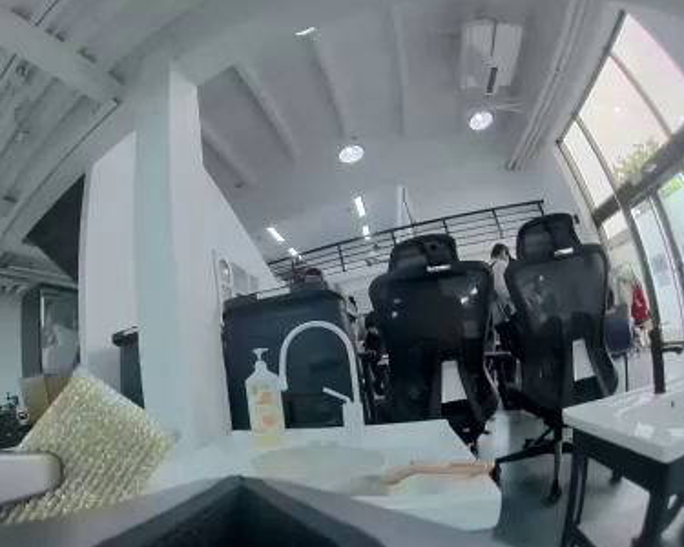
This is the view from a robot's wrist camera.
Could you check if the scrubber @ (84, 447) is closer to the camera than 4 cm? Return a boolean. false
How far does point (320, 307) lie from the point of view of this shot? It's 108 cm away.
Give me the depth of point (427, 157). It's roughly 626 cm from the lens.
